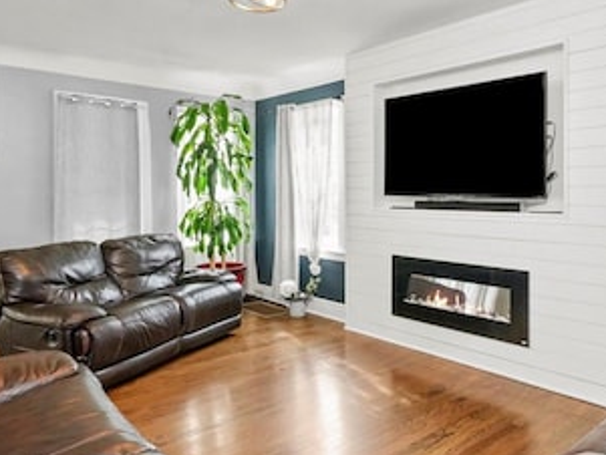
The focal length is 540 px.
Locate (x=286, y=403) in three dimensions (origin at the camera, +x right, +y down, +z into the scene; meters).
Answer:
(-0.07, 1.03, 3.31)

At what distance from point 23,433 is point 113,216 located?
13.2ft

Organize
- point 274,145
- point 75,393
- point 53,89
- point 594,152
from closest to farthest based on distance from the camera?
point 75,393, point 594,152, point 53,89, point 274,145

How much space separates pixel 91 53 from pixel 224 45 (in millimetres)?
1320

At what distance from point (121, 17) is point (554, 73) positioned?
310cm

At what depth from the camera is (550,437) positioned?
8.94ft

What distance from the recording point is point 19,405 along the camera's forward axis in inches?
82.3

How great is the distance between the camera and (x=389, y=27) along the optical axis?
404cm

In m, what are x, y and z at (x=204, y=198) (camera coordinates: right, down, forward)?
(-1.01, -0.33, 5.84)

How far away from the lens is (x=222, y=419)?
3120mm

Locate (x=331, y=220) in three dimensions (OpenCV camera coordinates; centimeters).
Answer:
(32, -9, 549)

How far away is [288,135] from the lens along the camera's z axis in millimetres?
5822

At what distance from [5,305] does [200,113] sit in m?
2.51

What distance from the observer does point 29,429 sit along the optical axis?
1878mm

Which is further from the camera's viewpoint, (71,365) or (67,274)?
(67,274)

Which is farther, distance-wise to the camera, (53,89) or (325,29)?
(53,89)

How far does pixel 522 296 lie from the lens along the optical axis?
350cm

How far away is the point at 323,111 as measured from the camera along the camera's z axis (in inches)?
212

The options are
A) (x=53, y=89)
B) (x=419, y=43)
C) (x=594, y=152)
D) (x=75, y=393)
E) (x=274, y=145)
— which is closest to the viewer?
(x=75, y=393)

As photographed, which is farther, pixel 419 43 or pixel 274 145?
pixel 274 145

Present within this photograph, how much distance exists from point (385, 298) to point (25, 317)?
8.54ft

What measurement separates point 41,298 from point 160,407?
1.31 meters

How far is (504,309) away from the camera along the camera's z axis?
143 inches
